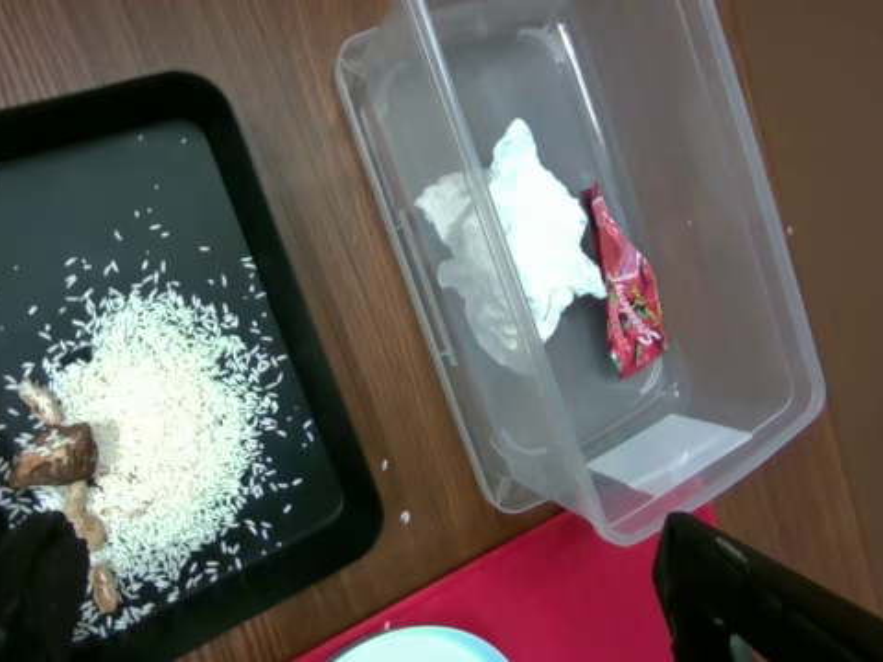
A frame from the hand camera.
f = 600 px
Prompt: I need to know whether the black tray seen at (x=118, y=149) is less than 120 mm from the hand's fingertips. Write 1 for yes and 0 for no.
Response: 0

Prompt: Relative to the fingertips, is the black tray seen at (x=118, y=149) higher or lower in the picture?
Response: higher

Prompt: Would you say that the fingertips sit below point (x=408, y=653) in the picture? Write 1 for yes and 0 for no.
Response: 0

